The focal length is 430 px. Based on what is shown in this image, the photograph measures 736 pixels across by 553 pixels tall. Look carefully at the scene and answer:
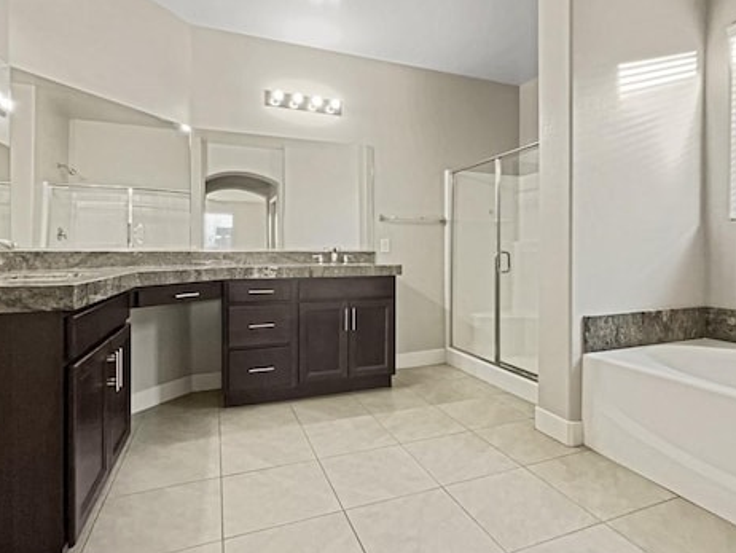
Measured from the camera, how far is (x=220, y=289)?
273cm

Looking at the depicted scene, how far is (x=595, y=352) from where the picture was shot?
7.12 feet

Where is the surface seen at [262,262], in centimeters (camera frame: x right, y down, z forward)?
(-78, -11, 324)

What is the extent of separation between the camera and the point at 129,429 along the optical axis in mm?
2226

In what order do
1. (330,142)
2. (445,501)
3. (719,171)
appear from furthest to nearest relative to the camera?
(330,142) → (719,171) → (445,501)

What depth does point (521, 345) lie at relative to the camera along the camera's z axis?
3.10m

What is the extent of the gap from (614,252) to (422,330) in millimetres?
1818

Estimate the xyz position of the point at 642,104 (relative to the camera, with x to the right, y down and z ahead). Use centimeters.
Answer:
(149, -93, 224)

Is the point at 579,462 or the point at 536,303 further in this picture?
the point at 536,303

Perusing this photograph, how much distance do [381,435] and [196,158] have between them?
7.36ft

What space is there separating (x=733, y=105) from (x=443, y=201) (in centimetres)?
203

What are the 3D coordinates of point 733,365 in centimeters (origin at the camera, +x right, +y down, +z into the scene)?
(187, 45, 213)

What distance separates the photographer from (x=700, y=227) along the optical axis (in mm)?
2454

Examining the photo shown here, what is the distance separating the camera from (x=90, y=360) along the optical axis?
1434mm

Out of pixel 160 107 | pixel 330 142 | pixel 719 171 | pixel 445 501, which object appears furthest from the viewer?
pixel 330 142

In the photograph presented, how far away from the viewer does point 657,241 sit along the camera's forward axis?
7.63ft

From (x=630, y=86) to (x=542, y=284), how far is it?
1144 mm

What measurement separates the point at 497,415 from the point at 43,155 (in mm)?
2894

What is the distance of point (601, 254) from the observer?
7.17ft

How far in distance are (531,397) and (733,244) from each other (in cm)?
146

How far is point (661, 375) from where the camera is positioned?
5.86ft

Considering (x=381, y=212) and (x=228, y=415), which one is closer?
(x=228, y=415)

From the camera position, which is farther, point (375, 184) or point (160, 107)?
point (375, 184)
